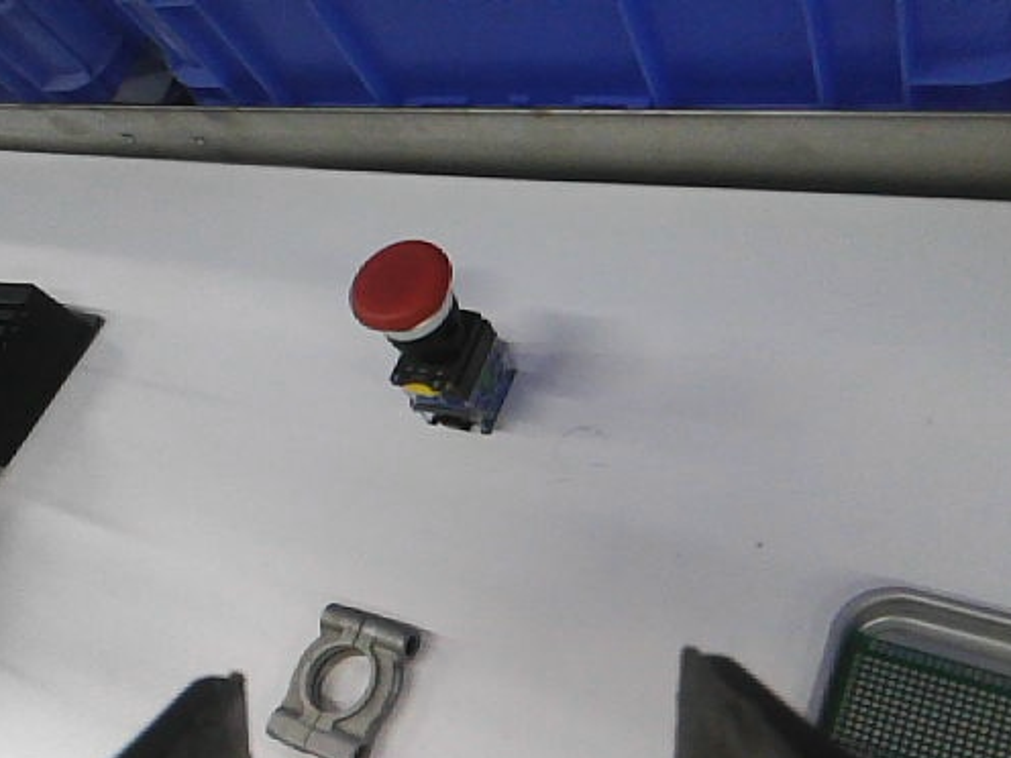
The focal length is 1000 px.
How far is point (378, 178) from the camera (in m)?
0.502
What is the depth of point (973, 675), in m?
0.285
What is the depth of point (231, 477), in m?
0.437
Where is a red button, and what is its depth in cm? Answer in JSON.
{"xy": [404, 280], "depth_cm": 34.7}
